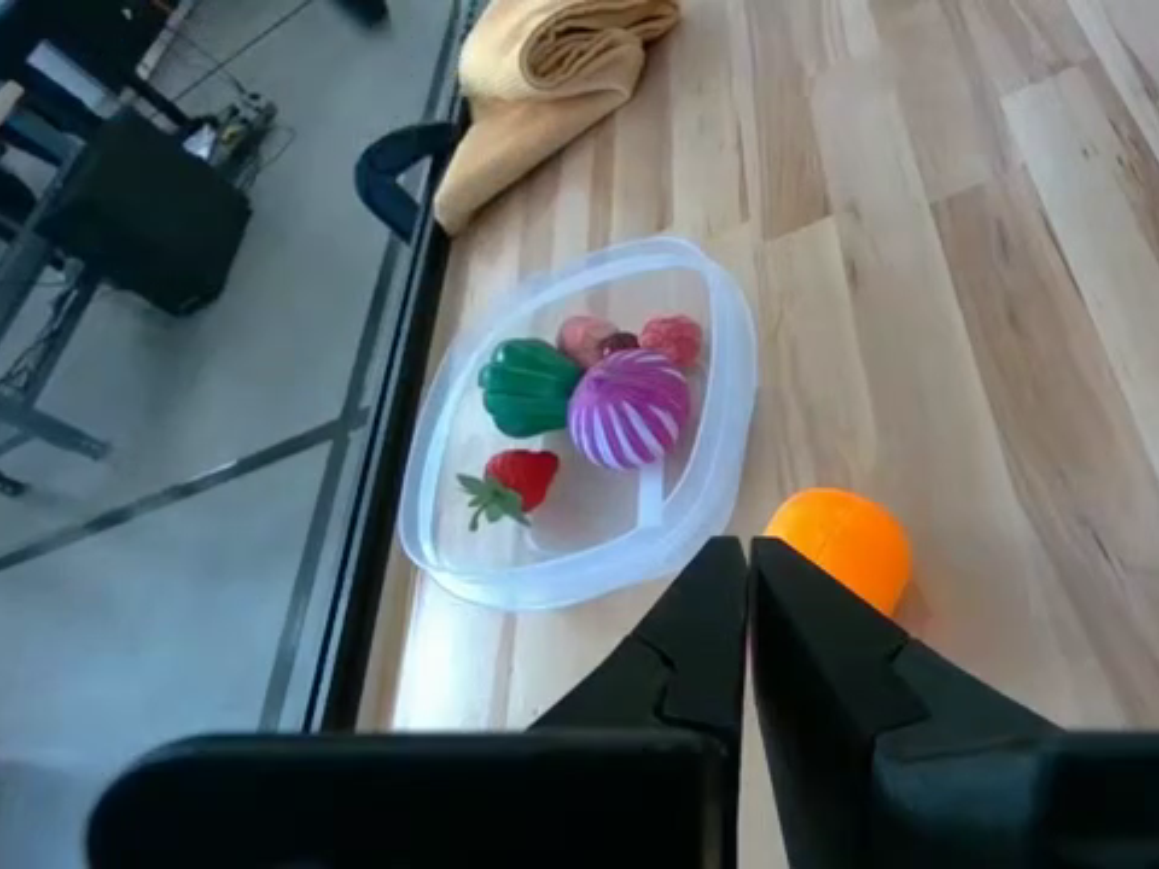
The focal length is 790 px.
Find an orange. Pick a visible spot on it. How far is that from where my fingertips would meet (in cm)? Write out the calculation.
Where the fingertips would meet: at (759, 578), depth ≈ 11.0 cm
Orange: at (839, 544), depth ≈ 25.9 cm
Forward = object depth - fingertip depth = 25.9 - 11.0 = 14.9 cm
Right of the fingertips ≈ 4.0 cm
Down from the fingertips ≈ 1.5 cm
Distance = √(forward² + right² + down²) = √(14.9² + 4.0² + 1.5²) = 15.5 cm
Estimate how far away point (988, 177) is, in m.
0.340
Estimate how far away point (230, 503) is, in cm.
230.0
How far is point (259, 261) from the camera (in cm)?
305.3
